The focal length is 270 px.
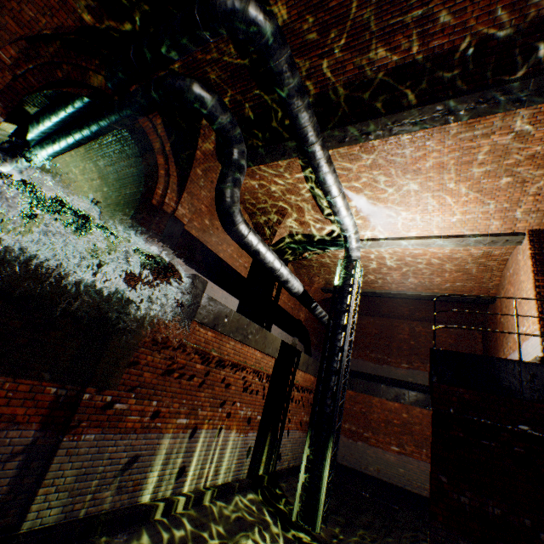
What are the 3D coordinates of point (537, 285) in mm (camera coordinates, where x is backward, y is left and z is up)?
(-7355, -7183, -356)

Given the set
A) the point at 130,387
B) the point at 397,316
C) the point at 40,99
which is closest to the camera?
the point at 130,387

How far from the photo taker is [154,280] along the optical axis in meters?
5.31

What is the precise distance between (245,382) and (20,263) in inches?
240

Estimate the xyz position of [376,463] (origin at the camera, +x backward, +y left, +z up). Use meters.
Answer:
(-13.36, -5.16, -9.41)

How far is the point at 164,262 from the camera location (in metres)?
8.01

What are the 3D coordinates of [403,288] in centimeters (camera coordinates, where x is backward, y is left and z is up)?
(-1377, -665, -84)

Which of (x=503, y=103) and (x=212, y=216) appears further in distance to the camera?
(x=212, y=216)

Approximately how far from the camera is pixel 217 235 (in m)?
10.2

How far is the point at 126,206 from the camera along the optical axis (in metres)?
9.95

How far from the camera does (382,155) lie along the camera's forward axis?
7207 millimetres

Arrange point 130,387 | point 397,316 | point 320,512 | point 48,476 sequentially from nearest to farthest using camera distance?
point 48,476
point 130,387
point 320,512
point 397,316

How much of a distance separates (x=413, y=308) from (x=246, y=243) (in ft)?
43.3

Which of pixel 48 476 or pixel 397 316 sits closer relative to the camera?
pixel 48 476

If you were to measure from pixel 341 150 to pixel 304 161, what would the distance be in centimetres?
114

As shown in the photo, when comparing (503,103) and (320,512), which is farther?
(320,512)

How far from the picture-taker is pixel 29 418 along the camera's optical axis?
3.95 meters

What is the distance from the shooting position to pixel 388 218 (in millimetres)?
9453

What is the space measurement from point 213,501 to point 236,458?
1226 mm

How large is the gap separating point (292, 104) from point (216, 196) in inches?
107

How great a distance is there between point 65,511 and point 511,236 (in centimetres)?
1221

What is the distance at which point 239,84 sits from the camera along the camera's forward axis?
6605 millimetres

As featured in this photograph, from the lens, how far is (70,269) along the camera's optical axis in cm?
434
